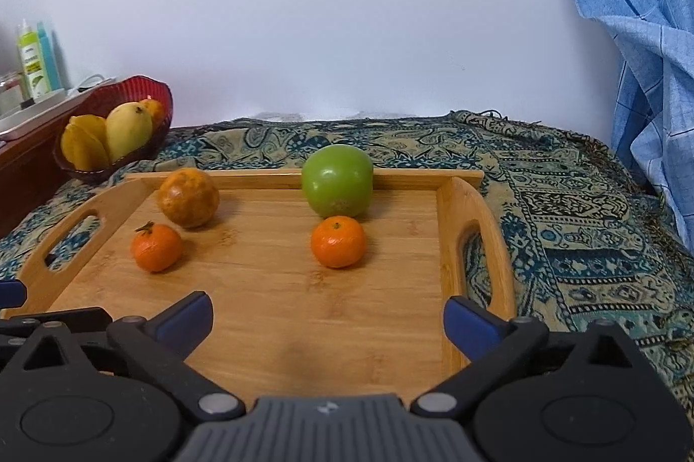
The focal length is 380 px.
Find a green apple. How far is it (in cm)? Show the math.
Location: (337, 174)
Opposite edges: (301, 181), (372, 181)
Apparent span = 372 - 301 = 71 px
Actual span ≈ 5.4 cm
Depth = focal length * actual span / apparent span = 380 * 5.4 / 71 = 28.9 cm
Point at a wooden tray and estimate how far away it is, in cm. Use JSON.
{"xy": [298, 326], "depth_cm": 21.6}
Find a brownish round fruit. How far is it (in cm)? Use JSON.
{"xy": [187, 197], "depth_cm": 29.0}
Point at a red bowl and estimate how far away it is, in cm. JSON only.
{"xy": [136, 88], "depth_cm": 57.3}
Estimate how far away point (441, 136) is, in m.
0.471
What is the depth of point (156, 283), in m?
0.259
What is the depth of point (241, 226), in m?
0.311
